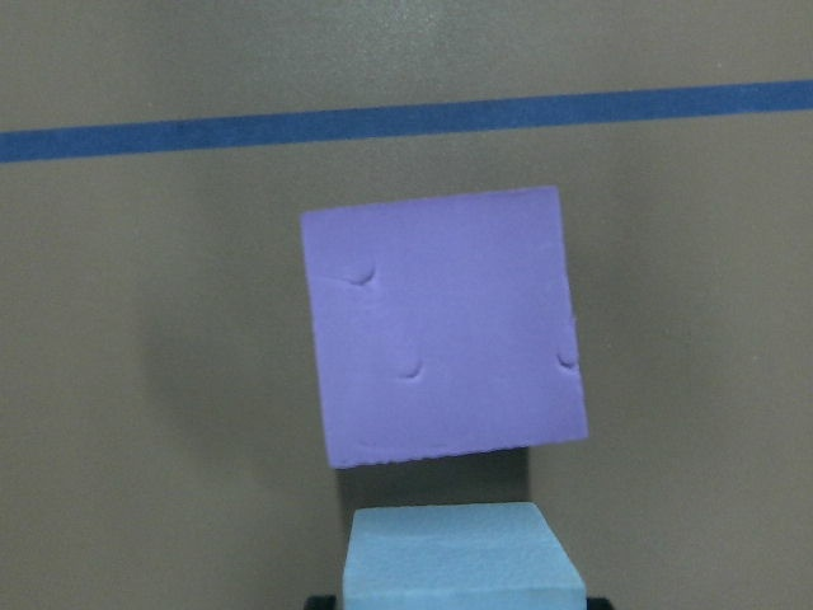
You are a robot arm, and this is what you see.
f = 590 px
Query: How far should the jaws open to grab the purple block (inches)?
Result: 2.4
